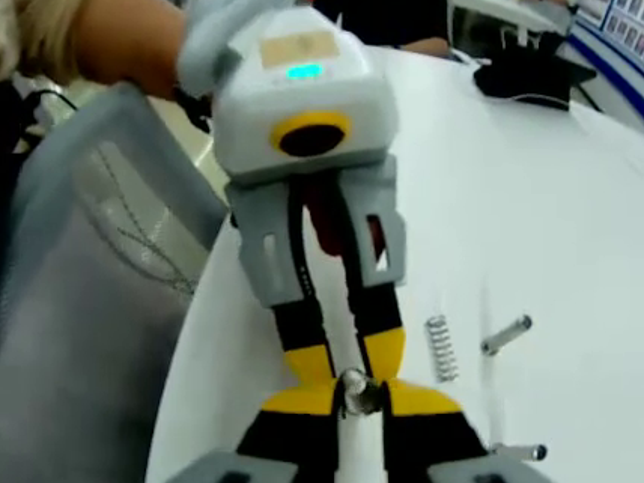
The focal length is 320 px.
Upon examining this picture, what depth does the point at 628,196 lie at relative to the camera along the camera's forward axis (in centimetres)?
32.9

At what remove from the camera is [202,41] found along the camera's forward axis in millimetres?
86

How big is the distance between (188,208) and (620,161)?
0.699 metres

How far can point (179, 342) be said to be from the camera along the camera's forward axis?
22.8cm

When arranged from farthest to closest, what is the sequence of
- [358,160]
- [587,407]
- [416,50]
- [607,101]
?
[607,101]
[416,50]
[587,407]
[358,160]

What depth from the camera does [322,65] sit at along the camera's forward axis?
0.287 ft

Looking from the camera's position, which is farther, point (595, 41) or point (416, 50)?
point (595, 41)

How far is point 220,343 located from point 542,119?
58.6 cm

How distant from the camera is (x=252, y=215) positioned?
14.6cm

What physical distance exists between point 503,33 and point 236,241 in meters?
2.268

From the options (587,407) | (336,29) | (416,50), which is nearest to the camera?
(336,29)

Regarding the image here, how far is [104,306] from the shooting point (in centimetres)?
21.4

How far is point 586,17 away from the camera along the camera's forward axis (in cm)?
189.6

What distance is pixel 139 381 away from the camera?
9.08 inches

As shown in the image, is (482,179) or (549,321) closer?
(549,321)

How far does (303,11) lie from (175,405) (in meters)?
0.254

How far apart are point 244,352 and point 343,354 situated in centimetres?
7.5

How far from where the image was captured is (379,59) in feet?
1.695

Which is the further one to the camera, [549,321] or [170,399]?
[549,321]

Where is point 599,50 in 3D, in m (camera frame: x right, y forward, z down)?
(2.745, 1.820, -1.968)

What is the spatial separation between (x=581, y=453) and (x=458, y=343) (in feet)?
0.540

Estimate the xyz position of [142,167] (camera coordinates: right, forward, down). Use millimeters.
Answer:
(-153, 232, -59)

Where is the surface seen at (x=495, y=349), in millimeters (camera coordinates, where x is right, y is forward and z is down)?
(133, 210, 87)
